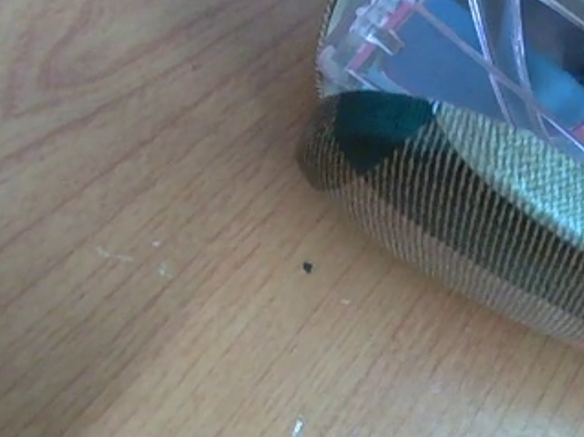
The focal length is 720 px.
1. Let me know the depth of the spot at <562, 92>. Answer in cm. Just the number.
13.7
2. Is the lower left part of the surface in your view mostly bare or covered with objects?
It is mostly bare, with only a few small pale specks or marks.
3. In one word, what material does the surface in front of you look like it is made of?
Wood
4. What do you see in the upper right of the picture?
It is a fabric-covered item with dark, tan and green patterning, with clear plastic showing inside it.
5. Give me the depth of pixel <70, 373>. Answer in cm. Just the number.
13.6
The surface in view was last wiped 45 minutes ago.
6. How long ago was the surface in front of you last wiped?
45 minutes ago
